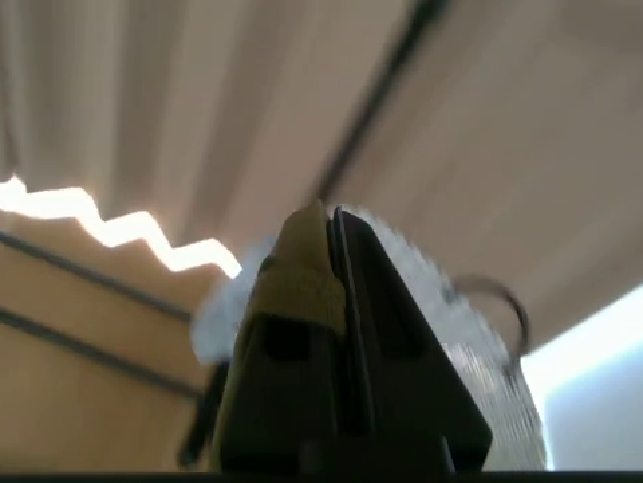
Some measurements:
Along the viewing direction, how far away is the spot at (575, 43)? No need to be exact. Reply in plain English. Roughly 69 centimeters from the viewpoint.
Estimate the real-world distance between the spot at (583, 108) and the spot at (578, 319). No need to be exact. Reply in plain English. Around 57 centimeters, point to point.
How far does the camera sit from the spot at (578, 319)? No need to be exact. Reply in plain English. It's roughly 109 centimeters from the lens.
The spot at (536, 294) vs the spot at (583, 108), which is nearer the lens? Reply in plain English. The spot at (583, 108).
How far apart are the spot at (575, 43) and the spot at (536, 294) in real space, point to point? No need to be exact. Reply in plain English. Just about 57 centimeters.
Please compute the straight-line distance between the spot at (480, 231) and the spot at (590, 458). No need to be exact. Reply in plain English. About 52 centimeters, straight-line.
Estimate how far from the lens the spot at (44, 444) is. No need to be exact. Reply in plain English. Looks like 67 centimeters.
